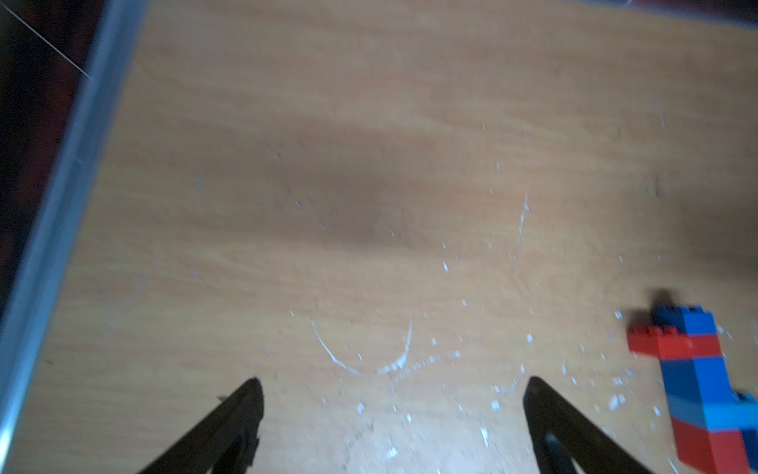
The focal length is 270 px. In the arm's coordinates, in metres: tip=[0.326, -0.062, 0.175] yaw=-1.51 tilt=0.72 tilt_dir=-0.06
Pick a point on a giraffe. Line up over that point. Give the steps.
Giraffe: pixel (697, 377)
Going straight down, the gripper lands at: (365, 338)
Error right in the image: about 0.304 m
Error up in the image: about -0.033 m
Image right, in the arm's axes = (cos(yaw), sin(yaw)) = (cos(-1.51), sin(-1.51)) = (0.061, -0.998)
Image up, in the arm's axes = (-sin(yaw), cos(yaw)) = (0.998, 0.061)
Move = error right * image right + error up * image up = 0.304 * (0.061, -0.998) + (-0.033) * (0.998, 0.061) = (-0.014, -0.305) m
Goal = tip + move = (0.326, -0.062) + (-0.014, -0.305) = (0.312, -0.367) m
Distance to move = sqrt((-0.014)^2 + (-0.305)^2) = 0.305 m
Lined up already (within 0.02 m)? 0.305 >= 0.02, so no
